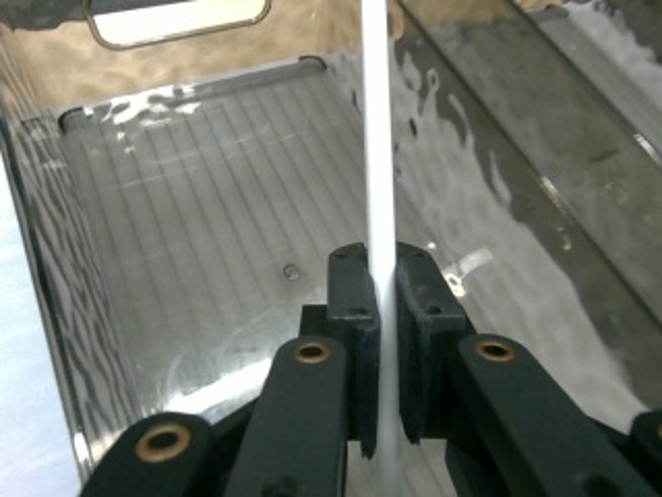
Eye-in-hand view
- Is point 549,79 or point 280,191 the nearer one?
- Point 549,79
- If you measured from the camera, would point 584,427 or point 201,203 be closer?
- Point 584,427
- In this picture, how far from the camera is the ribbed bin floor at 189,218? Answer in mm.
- 209 millimeters
